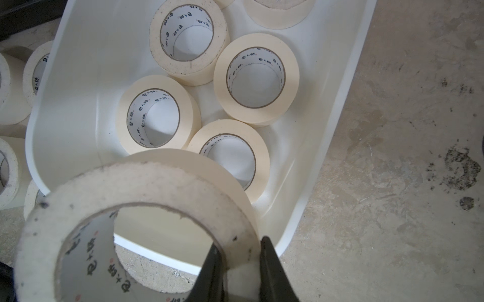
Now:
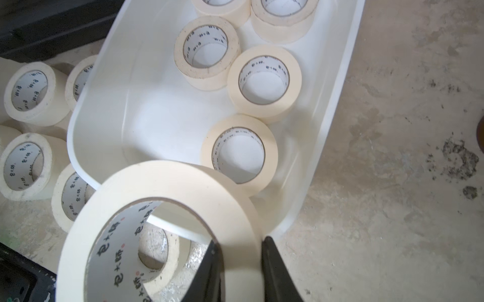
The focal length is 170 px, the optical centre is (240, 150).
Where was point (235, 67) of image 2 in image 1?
[223, 61]
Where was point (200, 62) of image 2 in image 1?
[182, 50]
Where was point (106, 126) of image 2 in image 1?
[74, 131]
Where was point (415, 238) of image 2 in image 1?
[406, 248]
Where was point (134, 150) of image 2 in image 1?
[112, 154]
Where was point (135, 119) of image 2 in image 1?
[111, 119]
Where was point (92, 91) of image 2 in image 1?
[50, 93]
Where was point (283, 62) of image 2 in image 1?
[278, 56]
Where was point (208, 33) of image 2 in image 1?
[190, 14]
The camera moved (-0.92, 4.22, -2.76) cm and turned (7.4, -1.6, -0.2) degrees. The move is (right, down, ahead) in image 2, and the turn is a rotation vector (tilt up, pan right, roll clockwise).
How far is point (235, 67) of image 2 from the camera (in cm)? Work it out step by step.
Same point in image 1: (223, 61)
Lens distortion: small, but non-square pixels can throw off triangulation
Depth by eye ≈ 27.7 cm
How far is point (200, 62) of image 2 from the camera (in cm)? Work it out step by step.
Same point in image 1: (182, 50)
Lens distortion: small, but non-square pixels can throw off triangulation
Depth by eye ≈ 32.9 cm
